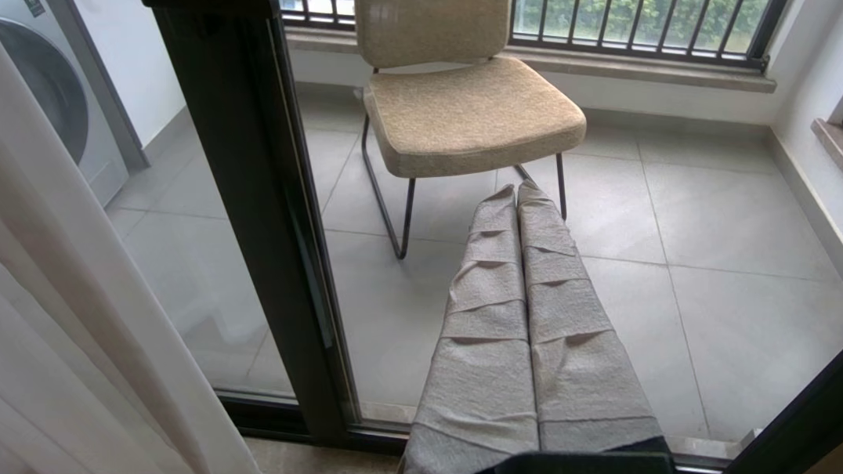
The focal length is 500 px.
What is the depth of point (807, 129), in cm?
189.4
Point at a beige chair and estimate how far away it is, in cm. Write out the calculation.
Pixel: (455, 75)
Edges: (362, 101), (558, 89)
Size in the image = sqrt((558 - 362)^2 + (101 - 89)^2) = 196 px
Real size: about 62.2 cm
Depth = focal length * real size / size in the image = 500 * 62.2 / 196 = 158.7 cm
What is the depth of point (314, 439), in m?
1.091
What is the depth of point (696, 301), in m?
1.505
